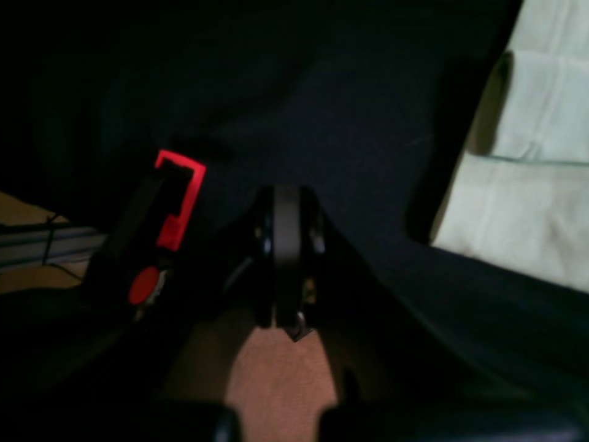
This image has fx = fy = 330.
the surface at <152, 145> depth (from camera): 20.5 centimetres
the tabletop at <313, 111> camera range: 18.1 centimetres
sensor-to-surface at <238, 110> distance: 19.2 centimetres
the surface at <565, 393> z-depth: 15.8 centimetres
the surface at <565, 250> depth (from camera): 15.2 centimetres
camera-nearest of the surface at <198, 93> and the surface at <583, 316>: the surface at <583, 316>
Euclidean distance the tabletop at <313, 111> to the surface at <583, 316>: 16.1 centimetres
